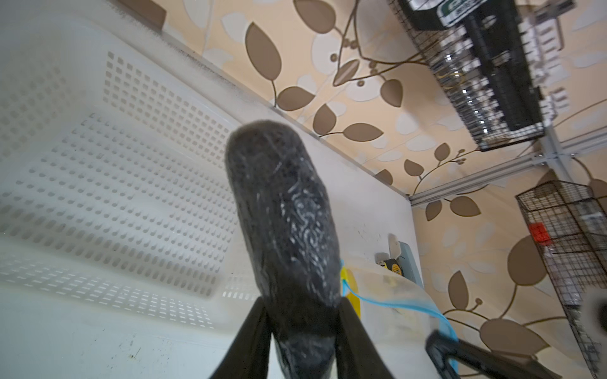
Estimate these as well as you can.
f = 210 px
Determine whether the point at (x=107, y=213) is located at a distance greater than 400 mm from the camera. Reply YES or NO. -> NO
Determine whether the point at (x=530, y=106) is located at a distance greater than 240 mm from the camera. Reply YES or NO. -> YES
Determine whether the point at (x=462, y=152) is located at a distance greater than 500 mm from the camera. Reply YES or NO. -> YES
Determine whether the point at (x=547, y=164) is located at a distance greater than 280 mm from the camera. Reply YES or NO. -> YES
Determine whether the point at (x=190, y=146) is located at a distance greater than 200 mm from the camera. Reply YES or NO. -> YES
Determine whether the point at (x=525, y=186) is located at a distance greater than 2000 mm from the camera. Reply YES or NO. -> NO
